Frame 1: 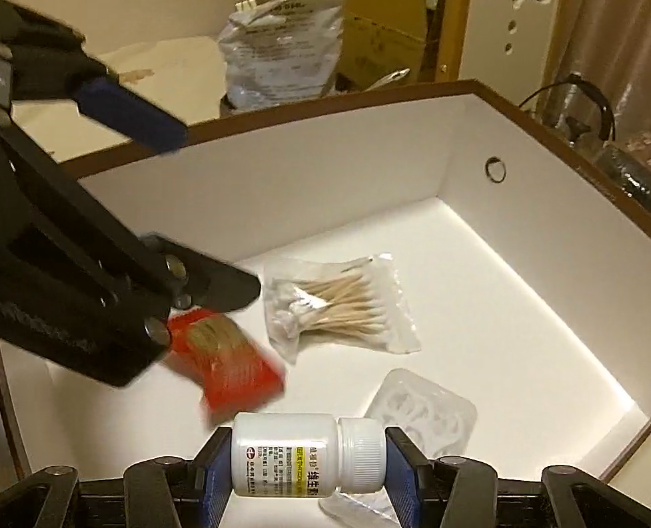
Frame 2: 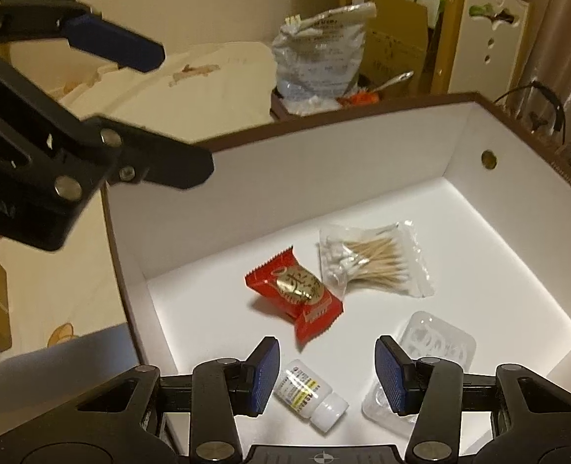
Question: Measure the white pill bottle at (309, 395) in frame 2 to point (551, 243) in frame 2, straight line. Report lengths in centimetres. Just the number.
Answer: 26.2

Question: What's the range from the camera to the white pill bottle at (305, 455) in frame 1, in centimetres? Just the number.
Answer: 12.0

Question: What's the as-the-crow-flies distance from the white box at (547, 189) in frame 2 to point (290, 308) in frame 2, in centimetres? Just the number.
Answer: 25.3

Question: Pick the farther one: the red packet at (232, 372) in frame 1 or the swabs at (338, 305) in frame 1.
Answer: swabs

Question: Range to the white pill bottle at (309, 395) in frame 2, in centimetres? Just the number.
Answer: 22.1

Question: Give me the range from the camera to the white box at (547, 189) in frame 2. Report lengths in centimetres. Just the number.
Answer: 27.5

